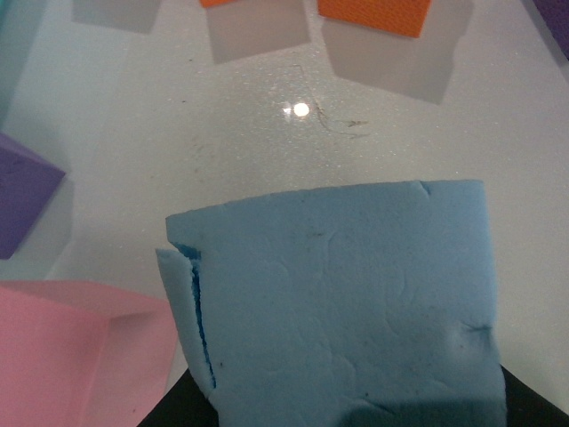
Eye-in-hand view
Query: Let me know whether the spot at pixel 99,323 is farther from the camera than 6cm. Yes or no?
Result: Yes.
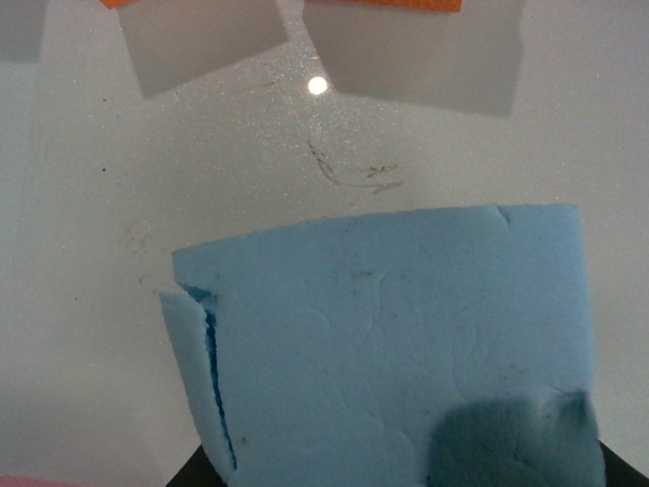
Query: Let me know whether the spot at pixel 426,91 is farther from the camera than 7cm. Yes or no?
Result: Yes.
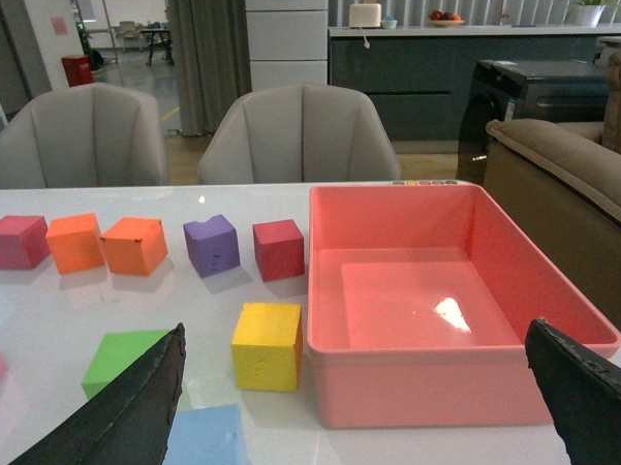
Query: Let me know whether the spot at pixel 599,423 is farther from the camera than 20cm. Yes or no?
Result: No.
